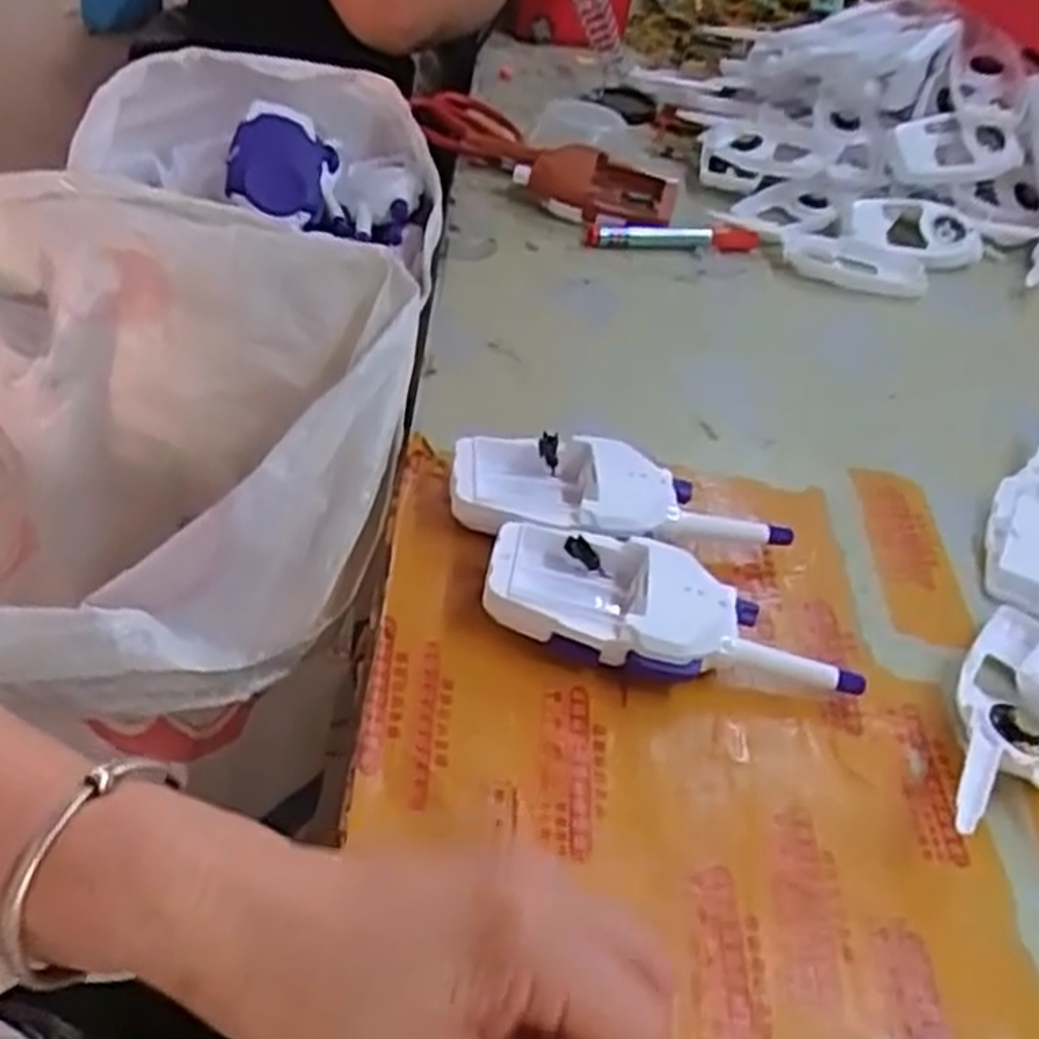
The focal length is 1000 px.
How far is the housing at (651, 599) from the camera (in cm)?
44.6
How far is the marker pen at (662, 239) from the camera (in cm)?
75.4
